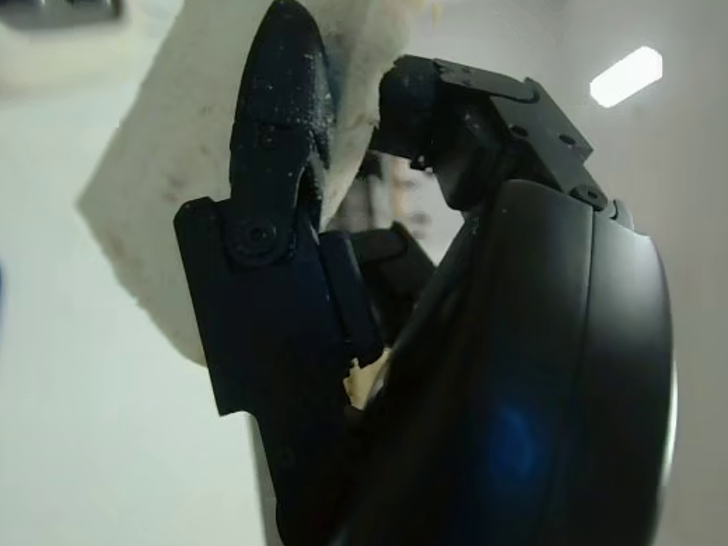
[request] If I'm looking through this camera, how far away is the surface at [195, 478]?
[reply] 52.3 centimetres
[request] If I'm looking through this camera, how far away is the surface at [307, 438]?
[reply] 7.1 centimetres
[request] If I'm looking through this camera, how far away is the surface at [84, 142]?
[reply] 38.5 centimetres
[request] If I'm looking through this camera, how far away is the surface at [48, 160]?
[reply] 34.8 centimetres
[request] If I'm looking through this camera, how far away is the surface at [6, 195]?
[reply] 31.2 centimetres
